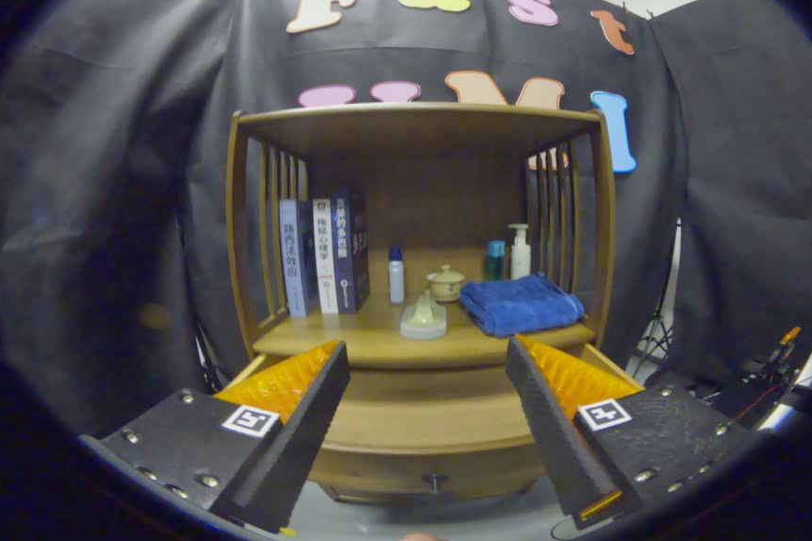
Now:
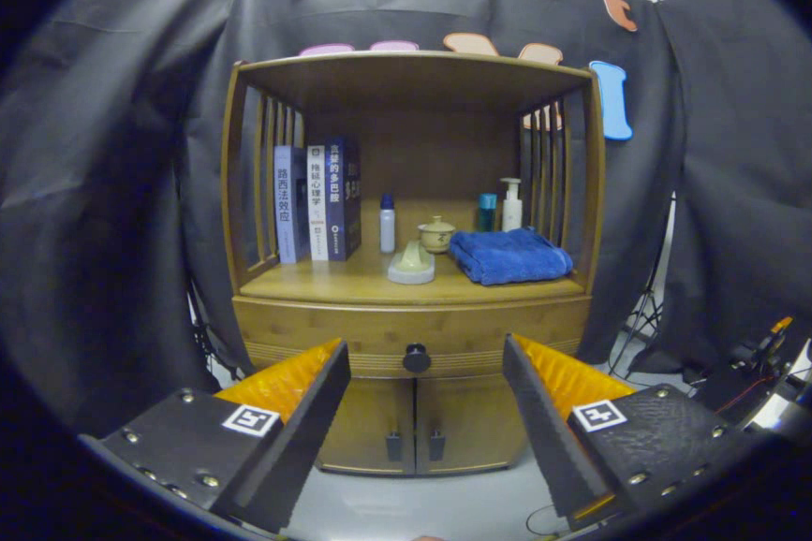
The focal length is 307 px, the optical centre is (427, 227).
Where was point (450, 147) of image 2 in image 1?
[456, 192]
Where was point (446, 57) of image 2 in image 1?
[450, 109]
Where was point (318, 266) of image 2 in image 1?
[329, 319]
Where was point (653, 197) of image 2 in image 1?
[659, 226]
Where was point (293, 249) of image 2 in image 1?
[303, 303]
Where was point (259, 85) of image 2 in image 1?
[260, 136]
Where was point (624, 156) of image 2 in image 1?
[629, 190]
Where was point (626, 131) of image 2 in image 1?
[630, 163]
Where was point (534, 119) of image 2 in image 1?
[540, 160]
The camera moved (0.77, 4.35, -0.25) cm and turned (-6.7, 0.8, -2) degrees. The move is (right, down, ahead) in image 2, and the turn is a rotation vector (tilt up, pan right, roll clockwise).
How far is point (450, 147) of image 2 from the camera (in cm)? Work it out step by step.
Match in image 1: (456, 192)
Lens distortion: too large to triangulate
Depth ≈ 71.8 cm
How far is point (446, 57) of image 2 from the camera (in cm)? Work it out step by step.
Match in image 1: (450, 109)
Lens distortion: too large to triangulate
Depth ≈ 36.2 cm
